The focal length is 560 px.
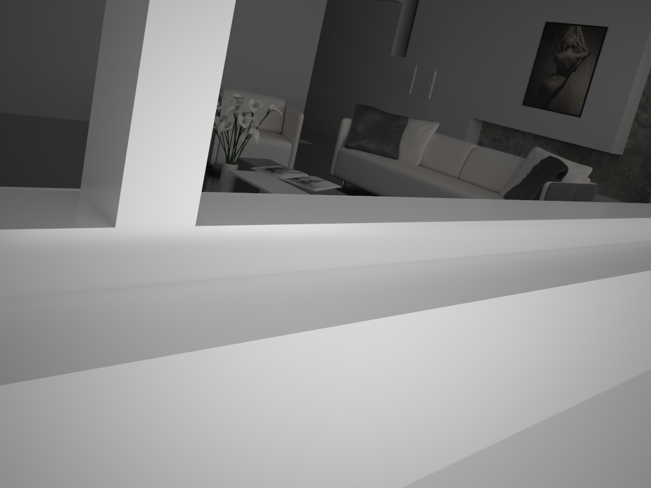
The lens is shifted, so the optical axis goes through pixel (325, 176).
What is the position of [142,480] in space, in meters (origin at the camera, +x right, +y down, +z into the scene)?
(-0.33, 0.55, 1.02)

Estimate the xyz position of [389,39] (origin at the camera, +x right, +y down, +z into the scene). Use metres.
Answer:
(0.97, -2.09, 8.51)

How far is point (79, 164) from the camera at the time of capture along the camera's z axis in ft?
13.9

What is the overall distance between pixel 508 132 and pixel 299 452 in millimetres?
6540

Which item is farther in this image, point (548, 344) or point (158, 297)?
point (548, 344)

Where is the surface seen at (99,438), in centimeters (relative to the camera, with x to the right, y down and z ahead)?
(-38, 44, 93)

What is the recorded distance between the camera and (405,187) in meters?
4.94

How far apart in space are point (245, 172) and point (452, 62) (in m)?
4.72

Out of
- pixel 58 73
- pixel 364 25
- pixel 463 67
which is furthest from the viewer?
pixel 364 25

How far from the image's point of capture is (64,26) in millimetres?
5606

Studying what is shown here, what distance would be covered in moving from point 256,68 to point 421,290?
6.67 meters

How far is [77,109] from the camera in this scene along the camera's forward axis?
5910 mm

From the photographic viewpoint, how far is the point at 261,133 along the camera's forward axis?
5221mm

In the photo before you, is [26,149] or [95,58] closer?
[26,149]

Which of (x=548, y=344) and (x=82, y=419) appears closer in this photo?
(x=82, y=419)

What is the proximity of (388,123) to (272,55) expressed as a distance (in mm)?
2322

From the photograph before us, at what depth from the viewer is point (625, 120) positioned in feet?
19.5

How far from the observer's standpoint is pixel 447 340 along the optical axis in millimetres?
1529

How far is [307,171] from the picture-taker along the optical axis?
19.4ft

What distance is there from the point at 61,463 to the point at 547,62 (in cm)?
666

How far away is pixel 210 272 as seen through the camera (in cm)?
59

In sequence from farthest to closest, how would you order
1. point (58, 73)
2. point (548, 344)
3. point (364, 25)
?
point (364, 25) > point (58, 73) > point (548, 344)

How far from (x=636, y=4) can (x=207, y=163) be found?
4701 mm
